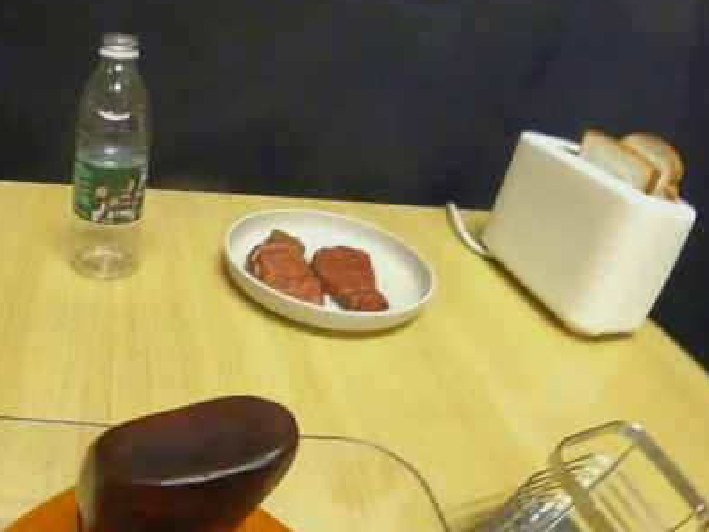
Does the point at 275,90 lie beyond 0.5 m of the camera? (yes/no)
Yes
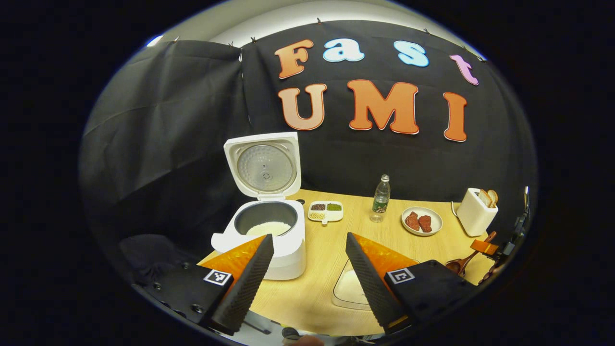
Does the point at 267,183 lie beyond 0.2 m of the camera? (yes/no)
Yes
